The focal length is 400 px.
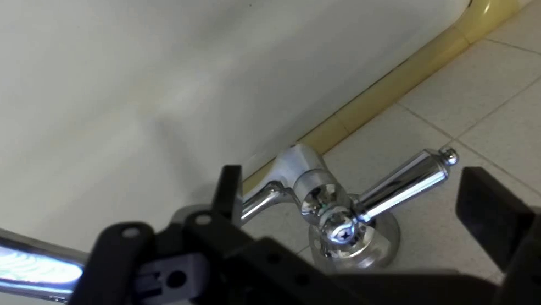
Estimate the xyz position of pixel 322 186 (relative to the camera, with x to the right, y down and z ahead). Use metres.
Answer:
(0.030, 0.019, 0.234)

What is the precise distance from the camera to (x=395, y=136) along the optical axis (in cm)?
37.5

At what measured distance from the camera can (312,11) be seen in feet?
1.685

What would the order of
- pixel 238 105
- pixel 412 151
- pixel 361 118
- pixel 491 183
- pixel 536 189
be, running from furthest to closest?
pixel 238 105, pixel 361 118, pixel 412 151, pixel 536 189, pixel 491 183

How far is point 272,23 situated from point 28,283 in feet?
1.385

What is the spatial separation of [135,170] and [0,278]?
0.399m

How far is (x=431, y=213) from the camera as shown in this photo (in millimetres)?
297

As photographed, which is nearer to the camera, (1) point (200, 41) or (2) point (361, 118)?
(2) point (361, 118)

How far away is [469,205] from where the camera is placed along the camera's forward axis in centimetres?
15.0

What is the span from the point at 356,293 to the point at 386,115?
1.110ft

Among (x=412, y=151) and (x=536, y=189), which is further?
(x=412, y=151)

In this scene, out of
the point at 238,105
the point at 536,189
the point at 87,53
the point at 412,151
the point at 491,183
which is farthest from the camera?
the point at 238,105

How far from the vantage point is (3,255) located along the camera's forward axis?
0.517ft

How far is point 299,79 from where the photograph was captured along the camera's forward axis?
1.701ft

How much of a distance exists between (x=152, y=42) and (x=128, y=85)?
0.062 metres

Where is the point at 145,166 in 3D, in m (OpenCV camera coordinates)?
(-0.169, 0.019, 0.549)

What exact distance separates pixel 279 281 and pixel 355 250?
0.220m

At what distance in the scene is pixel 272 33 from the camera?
51.6 centimetres

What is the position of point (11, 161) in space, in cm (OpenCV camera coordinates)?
(-32.7, 1.0, 51.2)

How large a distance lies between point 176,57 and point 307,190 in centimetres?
33.5

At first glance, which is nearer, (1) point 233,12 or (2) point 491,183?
(2) point 491,183

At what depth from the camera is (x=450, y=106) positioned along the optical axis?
1.184ft

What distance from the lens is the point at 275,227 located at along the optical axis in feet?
1.248
